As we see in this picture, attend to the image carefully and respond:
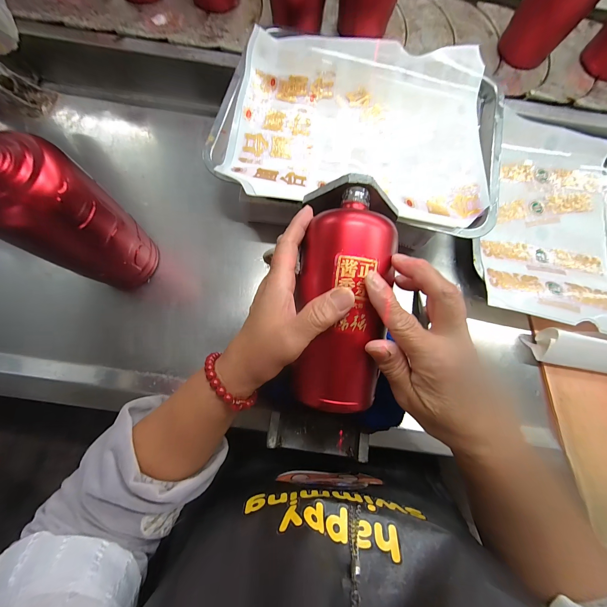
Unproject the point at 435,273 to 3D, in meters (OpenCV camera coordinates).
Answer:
(0.096, -0.022, 0.197)

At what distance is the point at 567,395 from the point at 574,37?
56.7 centimetres

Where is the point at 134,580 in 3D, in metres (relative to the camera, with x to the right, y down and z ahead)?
(-0.135, 0.221, 0.216)

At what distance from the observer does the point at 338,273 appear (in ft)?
0.68

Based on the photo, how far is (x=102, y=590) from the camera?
0.18m

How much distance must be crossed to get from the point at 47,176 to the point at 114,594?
12.03 inches

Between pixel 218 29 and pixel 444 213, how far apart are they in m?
0.44

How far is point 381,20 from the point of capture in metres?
0.40

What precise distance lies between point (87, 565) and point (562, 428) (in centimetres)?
47.3

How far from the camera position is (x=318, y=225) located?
0.756ft

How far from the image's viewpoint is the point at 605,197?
1.320ft

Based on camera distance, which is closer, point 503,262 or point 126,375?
point 126,375

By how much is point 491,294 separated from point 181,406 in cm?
35.4

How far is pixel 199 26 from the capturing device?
413 millimetres

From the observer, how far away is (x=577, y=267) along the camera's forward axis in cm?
36.8

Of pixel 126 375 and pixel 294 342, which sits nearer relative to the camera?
pixel 294 342

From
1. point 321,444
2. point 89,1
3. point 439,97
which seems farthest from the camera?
point 89,1

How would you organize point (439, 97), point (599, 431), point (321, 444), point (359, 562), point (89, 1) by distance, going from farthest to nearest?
point (89, 1) > point (439, 97) > point (599, 431) > point (321, 444) > point (359, 562)

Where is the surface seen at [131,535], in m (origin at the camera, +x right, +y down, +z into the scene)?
(-0.137, 0.184, 0.215)

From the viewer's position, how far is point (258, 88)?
0.36 metres

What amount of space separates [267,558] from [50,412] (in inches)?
19.42

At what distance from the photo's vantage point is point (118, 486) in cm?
20.4

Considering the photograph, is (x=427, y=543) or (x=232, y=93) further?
(x=232, y=93)
